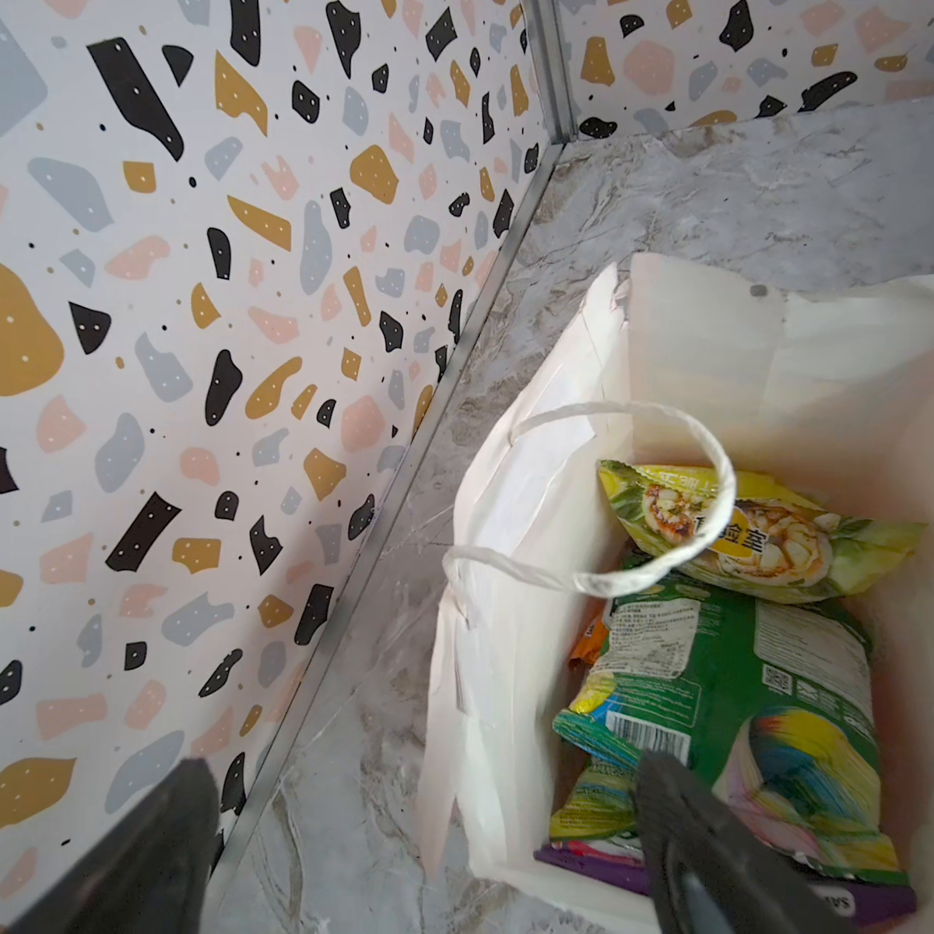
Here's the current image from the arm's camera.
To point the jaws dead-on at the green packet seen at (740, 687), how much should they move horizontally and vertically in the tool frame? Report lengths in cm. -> 14.4 right; 9.7 down
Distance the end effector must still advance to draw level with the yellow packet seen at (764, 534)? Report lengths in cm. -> 14.8
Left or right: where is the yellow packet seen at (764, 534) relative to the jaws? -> right
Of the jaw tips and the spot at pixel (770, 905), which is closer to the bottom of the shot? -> the spot at pixel (770, 905)
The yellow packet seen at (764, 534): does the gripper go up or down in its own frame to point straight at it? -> down
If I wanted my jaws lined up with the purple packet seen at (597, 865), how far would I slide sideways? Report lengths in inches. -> 1.0 right
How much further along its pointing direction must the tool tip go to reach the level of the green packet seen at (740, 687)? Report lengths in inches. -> 4.4
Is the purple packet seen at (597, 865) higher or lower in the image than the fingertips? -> lower
